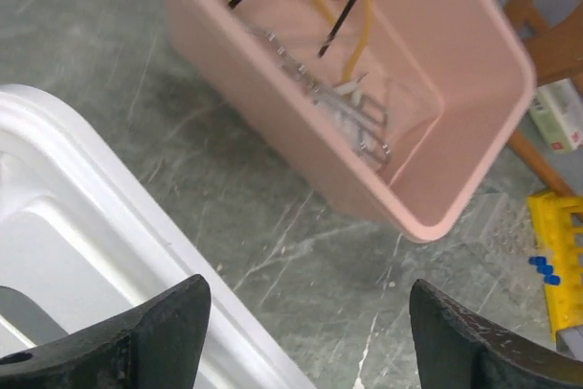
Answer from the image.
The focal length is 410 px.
**Question:** Is the pink bin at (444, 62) to your left, gripper-wise?
a: No
b: Yes
**Answer:** a

**Question:** how much distance between gripper fingers and the lid
a: 1 in
b: 4 in
c: 2 in
**Answer:** b

**Question:** Tool tip moves 8 in along its heading. Still short of the pink bin afterwards?
a: No
b: Yes
**Answer:** b

